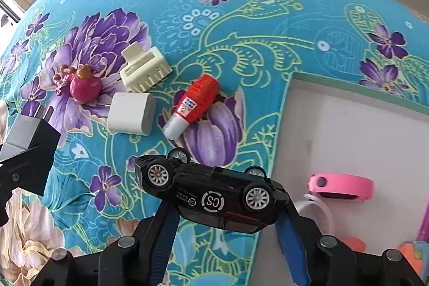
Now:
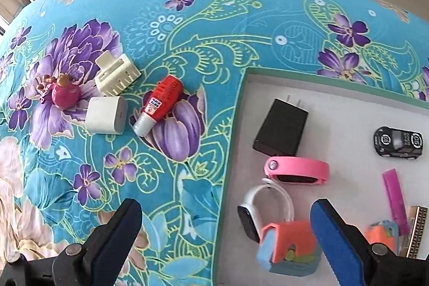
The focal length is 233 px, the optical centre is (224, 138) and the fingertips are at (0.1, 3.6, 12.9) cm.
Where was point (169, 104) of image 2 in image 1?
[205, 106]
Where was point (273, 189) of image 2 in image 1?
[315, 206]
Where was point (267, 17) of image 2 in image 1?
[309, 21]
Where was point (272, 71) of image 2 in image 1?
[319, 78]
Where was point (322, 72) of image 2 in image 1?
[364, 83]
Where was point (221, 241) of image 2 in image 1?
[256, 257]
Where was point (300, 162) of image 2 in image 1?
[348, 179]
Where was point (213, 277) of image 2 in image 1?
out of view
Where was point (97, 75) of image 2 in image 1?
[123, 68]
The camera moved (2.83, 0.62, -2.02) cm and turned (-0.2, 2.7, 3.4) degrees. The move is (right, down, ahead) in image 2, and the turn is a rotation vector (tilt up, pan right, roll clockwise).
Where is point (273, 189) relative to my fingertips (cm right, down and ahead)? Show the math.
Same point in image 1: (315, 206)
Lens distortion: too large to triangulate
Estimated depth ≈ 21.0 cm
Right of the camera ≈ 4.6 cm
Down from the camera ≈ 4.8 cm
From the fingertips = (right, down, depth) − fingertips = (4.6, 4.8, 21.0) − (0.1, 3.6, 12.9) = (4.5, 1.2, 8.1) cm
If I closed now, would that point be between the fingertips? no
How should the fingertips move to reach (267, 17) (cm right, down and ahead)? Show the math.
Same point in image 1: (309, 21)
Lens distortion: too large to triangulate
Estimated depth ≈ 27.4 cm
Right of the camera ≈ 5.7 cm
Down from the camera ≈ -15.9 cm
From the fingertips = (right, down, depth) − fingertips = (5.7, -15.9, 27.4) − (0.1, 3.6, 12.9) = (5.6, -19.5, 14.5) cm
If I closed now, would that point be between the fingertips? no
